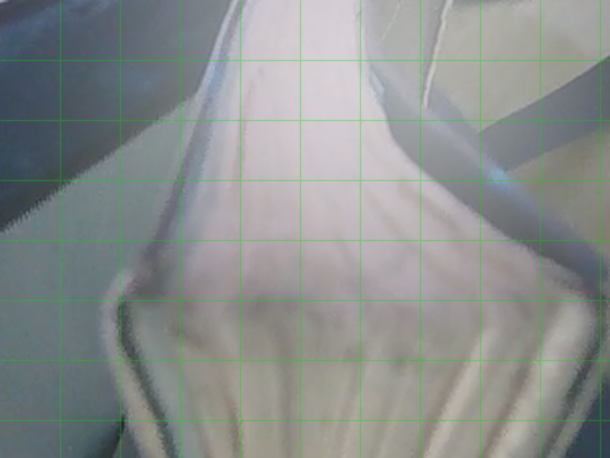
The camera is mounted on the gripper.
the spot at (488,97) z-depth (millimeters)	377
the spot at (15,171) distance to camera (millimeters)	234
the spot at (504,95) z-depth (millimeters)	367
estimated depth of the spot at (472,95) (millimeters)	389
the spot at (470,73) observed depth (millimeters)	395
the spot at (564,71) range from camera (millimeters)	337
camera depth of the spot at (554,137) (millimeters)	316
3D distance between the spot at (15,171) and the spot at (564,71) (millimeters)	228
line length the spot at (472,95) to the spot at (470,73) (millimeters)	13
